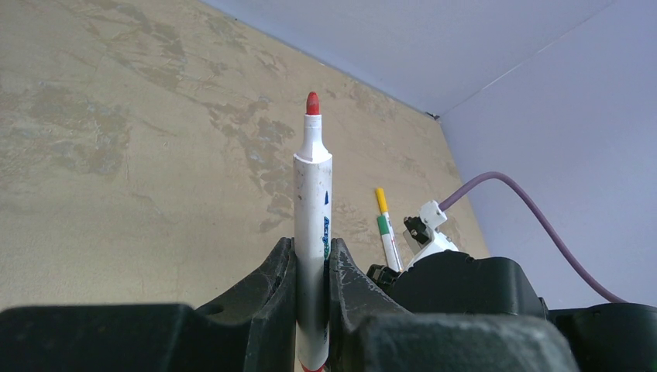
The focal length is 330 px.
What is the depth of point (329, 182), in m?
0.109
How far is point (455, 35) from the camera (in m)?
0.672
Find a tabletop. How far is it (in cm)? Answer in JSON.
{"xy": [116, 155], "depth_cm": 30.2}
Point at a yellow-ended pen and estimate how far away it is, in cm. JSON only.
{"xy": [386, 232], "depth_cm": 50.8}
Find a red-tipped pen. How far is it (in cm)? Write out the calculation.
Pixel: (312, 186)
Opposite edges: (294, 232), (330, 232)
Size in pixels = 330 - 294 = 36 px
Actual size: about 1.2 cm
Depth = focal length * actual size / size in pixels = 330 * 1.2 / 36 = 11.0 cm
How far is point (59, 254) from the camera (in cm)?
24.4
